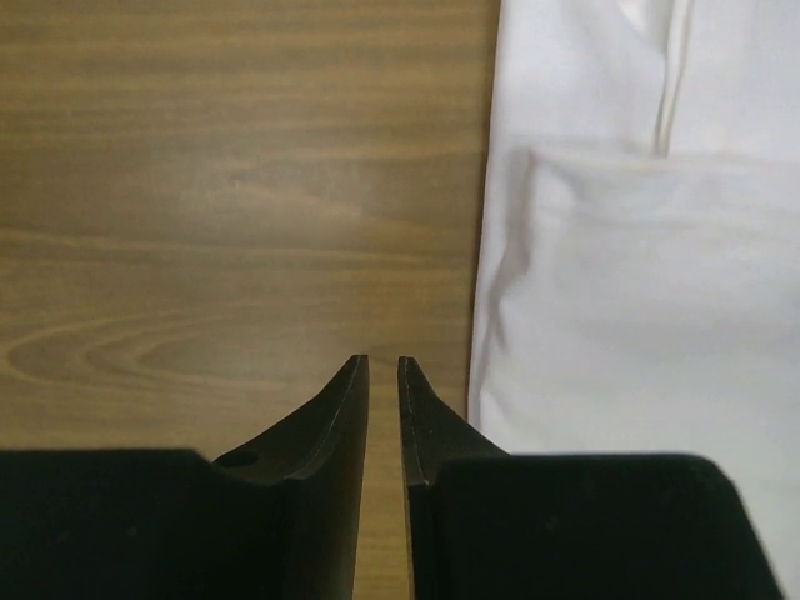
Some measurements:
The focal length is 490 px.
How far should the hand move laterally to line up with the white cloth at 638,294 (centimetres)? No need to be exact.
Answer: Right 10 cm
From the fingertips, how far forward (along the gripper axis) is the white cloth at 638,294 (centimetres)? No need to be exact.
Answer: 5 cm
